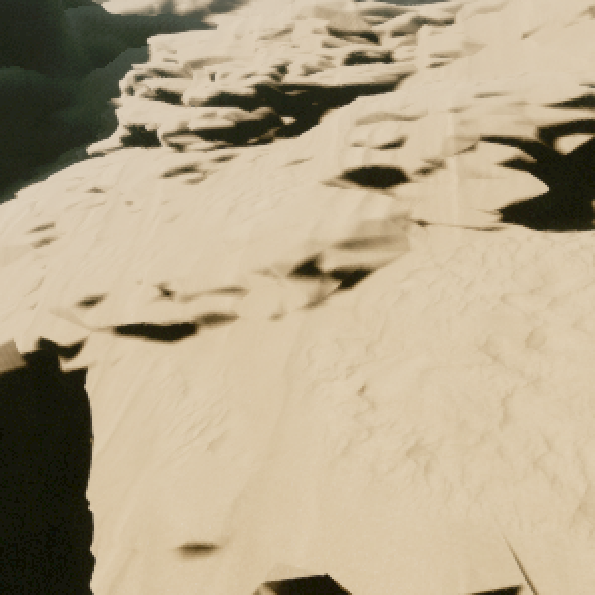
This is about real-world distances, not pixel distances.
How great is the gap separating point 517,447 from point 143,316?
6.10 metres

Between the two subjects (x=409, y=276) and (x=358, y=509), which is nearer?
(x=358, y=509)

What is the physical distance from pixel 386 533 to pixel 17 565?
332 inches

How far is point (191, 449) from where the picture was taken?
24.4ft

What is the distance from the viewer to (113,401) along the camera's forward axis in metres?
9.30

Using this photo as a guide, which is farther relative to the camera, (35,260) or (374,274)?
(35,260)

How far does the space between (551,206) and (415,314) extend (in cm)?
410

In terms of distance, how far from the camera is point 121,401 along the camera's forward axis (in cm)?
920

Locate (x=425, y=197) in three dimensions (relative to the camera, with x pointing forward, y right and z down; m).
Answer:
(11.53, 2.12, -1.79)

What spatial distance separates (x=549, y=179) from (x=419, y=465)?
23.8 feet

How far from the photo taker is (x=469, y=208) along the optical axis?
1095 cm

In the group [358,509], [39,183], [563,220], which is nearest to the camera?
[358,509]

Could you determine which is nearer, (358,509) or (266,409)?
(358,509)

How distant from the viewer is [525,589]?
476 cm

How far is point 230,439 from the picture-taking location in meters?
7.43

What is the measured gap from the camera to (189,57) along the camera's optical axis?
59.8 feet

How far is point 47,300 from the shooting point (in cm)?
1121

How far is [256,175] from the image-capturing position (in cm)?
1369

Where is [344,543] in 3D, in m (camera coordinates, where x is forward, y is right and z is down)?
(5.54, 0.30, 1.87)

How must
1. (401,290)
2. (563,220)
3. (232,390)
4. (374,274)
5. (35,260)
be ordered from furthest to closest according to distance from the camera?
(35,260), (563,220), (374,274), (401,290), (232,390)

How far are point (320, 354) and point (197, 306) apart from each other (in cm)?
268

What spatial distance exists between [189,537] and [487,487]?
262cm

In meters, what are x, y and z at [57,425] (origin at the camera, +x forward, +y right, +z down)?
(11.26, -4.28, 2.22)
